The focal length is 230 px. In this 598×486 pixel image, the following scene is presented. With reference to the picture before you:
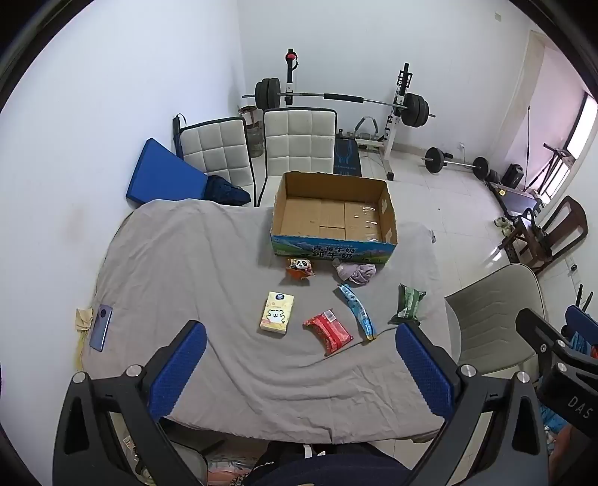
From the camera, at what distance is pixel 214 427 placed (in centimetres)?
39.7

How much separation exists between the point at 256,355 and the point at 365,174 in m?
1.94

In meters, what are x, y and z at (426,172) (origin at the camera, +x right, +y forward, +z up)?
(1.353, 2.104, 0.873)

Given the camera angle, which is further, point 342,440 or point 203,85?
point 203,85

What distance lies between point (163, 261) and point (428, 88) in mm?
2572

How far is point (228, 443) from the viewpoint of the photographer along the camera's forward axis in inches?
32.33

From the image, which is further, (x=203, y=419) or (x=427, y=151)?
(x=427, y=151)

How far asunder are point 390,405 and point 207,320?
0.51m

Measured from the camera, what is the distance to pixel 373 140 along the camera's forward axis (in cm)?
212.5

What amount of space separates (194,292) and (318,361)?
37.8 centimetres

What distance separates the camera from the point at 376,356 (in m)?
0.51

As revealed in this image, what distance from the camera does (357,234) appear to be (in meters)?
0.70

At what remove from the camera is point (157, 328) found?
1.713ft

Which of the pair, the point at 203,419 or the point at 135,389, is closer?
the point at 135,389

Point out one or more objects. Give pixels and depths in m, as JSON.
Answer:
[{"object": "wrinkled grey cloth", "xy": [179, 262], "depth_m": 0.637}]

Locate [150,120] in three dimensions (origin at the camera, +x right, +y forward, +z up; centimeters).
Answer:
(-68.7, 75.0, 60.7)

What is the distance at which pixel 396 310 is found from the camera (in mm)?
572

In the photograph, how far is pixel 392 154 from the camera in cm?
223.6
